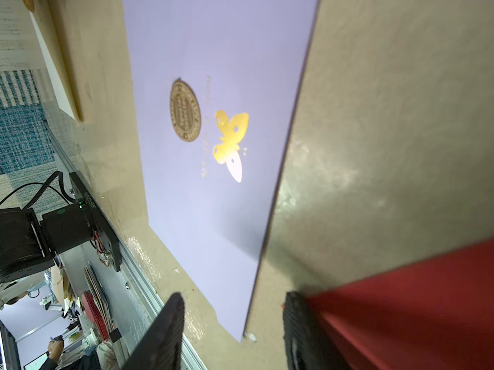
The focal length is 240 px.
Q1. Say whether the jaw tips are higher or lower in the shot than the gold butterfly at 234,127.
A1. lower

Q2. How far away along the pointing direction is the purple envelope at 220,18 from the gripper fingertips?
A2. about 3.1 centimeters

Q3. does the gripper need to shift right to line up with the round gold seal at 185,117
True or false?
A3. false

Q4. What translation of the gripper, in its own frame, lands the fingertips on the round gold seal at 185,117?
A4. left 2.3 centimeters; up 5.9 centimeters; forward 5.0 centimeters

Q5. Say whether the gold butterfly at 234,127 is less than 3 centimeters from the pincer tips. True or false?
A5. false

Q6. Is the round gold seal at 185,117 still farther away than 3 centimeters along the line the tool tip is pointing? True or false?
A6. true

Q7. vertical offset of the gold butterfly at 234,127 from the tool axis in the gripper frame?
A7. up 6.1 centimeters

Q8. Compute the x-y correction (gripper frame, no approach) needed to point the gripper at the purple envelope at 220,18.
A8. left 0.5 centimeters; up 9.4 centimeters

